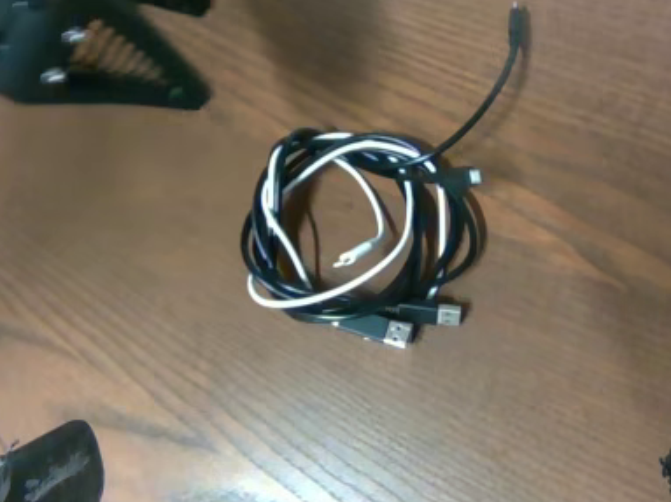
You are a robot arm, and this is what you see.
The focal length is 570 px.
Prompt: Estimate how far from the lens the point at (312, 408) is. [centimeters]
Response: Estimated at 31.9 cm.

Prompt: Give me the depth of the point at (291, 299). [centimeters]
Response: It's roughly 31.7 cm from the lens.

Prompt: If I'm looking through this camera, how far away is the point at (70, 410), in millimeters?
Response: 369 mm.

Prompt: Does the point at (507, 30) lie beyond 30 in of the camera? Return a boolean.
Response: False

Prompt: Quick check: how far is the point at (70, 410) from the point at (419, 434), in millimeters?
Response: They're about 225 mm apart.

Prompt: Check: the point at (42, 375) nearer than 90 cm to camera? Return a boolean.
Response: True

